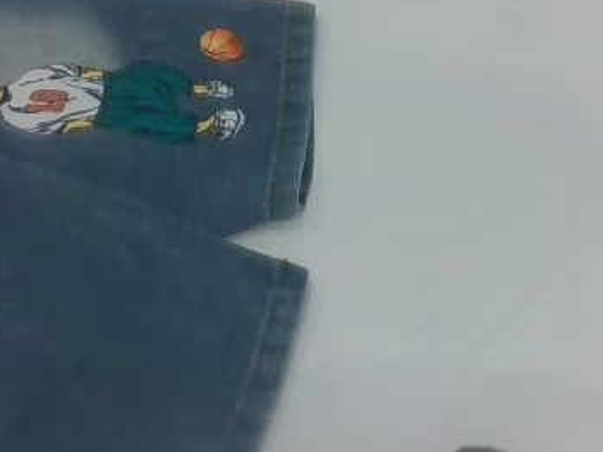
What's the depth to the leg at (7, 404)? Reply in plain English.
It's 49.4cm away.
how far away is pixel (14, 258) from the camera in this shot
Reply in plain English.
54.7cm from the camera.
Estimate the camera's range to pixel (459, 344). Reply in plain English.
About 51.8cm.
